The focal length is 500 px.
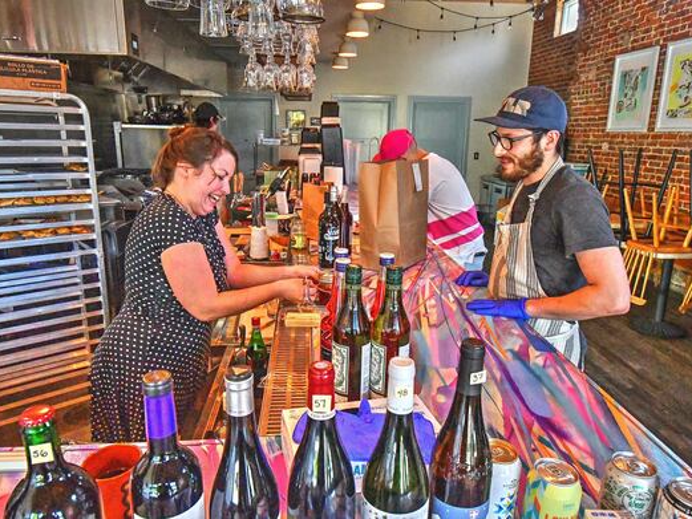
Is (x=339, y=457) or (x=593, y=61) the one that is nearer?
(x=339, y=457)

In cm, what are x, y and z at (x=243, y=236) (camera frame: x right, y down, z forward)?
(-62, -14, 306)

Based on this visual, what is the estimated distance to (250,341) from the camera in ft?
6.31

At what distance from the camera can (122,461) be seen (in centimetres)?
70

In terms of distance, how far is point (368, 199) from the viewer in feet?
5.59

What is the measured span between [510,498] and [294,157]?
6484 mm

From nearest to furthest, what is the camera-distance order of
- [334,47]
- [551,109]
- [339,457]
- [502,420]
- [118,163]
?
[339,457] < [502,420] < [551,109] < [118,163] < [334,47]

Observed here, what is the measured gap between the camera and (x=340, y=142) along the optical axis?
3766 millimetres

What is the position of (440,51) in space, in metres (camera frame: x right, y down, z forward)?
(1.79, -3.97, 9.58)

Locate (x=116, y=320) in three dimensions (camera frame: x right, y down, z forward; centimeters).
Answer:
(-77, 21, 170)

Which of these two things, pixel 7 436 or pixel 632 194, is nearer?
pixel 7 436

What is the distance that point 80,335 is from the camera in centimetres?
322

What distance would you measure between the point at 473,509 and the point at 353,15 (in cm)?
594

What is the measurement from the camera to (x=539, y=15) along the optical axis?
6124 millimetres

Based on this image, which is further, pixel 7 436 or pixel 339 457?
pixel 7 436

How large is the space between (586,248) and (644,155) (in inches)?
218

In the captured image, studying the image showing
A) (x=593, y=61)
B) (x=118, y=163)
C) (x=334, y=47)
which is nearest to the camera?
(x=118, y=163)

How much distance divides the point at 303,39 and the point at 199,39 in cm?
388

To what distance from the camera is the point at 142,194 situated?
446cm

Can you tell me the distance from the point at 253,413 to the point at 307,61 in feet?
10.7

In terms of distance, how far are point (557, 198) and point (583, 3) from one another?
7207 mm

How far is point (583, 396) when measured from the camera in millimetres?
1010

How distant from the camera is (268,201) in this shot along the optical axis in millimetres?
3543
